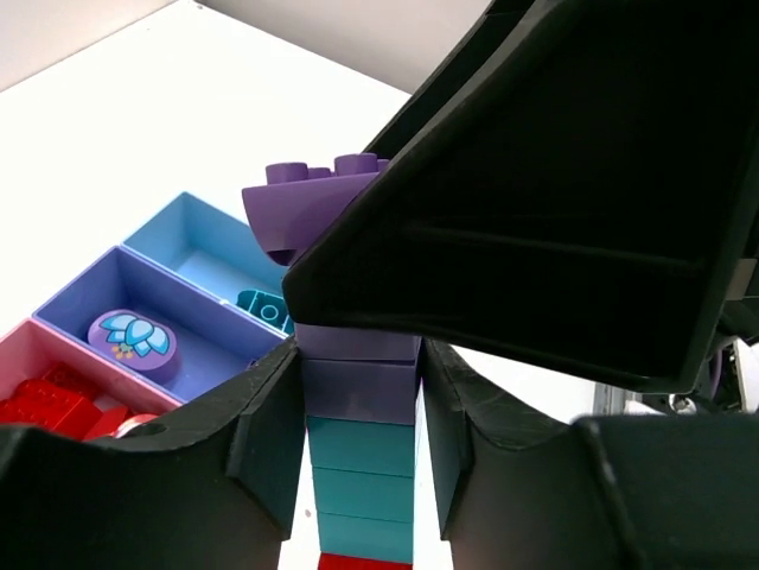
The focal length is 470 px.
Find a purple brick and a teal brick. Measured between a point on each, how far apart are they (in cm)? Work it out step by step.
Purple brick: pixel (344, 391), depth ≈ 12.5 cm
Teal brick: pixel (364, 495), depth ≈ 14.3 cm
Offset in the image plane ≈ 3.7 cm
Depth offset = 14.3 − 12.5 = 1.8 cm
Distance = √(offset in the image plane² + depth offset²) = √(3.7² + 1.8²) = 4.1 cm
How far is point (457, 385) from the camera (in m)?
0.097
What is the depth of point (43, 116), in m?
0.490
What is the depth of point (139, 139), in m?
0.503
